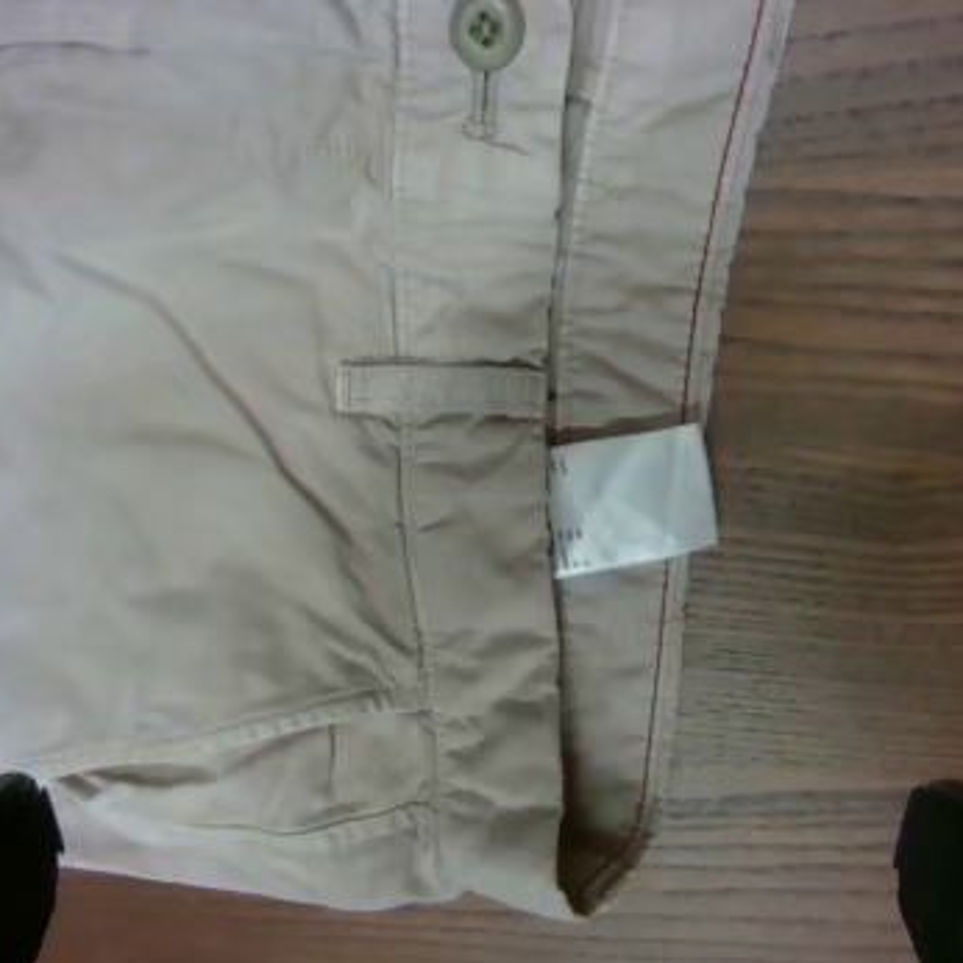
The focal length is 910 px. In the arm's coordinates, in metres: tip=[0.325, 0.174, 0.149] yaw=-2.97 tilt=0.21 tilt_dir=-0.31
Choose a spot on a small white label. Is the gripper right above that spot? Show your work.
Small white label: pixel (630, 482)
Where the gripper would land: (592, 440)
Gap right in the image ~ 0.010 m
Gap up in the image ~ -0.012 m
Image right, in the arm's axes = (cos(yaw), sin(yaw)) = (cos(-2.97), sin(-2.97)) = (-0.985, -0.171)
Image up, in the arm's axes = (-sin(yaw), cos(yaw)) = (0.171, -0.985)
Move = gap right * image right + gap up * image up = 0.010 * (-0.985, -0.171) + (-0.012) * (0.171, -0.985) = (-0.012, 0.010) m
Goal = tip + move = (0.325, 0.174) + (-0.012, 0.010) = (0.313, 0.184) m
Length of the move = sqrt((-0.012)**2 + 0.010**2) = 0.016 m
Lined up (within 0.02 m)? 0.016 < 0.02, so yes
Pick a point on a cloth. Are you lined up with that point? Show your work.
Cloth: pixel (109, 332)
Where the gripper would land: (592, 440)
Gap right in the image ~ -0.142 m
Gap up in the image ~ 0.024 m
Image right, in the arm's axes = (cos(yaw), sin(yaw)) = (cos(-2.97), sin(-2.97)) = (-0.985, -0.171)
Image up, in the arm's axes = (-sin(yaw), cos(yaw)) = (0.171, -0.985)
Move = gap right * image right + gap up * image up = -0.142 * (-0.985, -0.171) + 0.024 * (0.171, -0.985) = (0.144, 0.001) m
Goal = tip + move = (0.325, 0.174) + (0.144, 0.001) = (0.469, 0.175) m
Length of the move = sqrt(0.144**2 + 0.001**2) = 0.144 m
Lined up (within 0.02 m)? 0.144 >= 0.02, so no
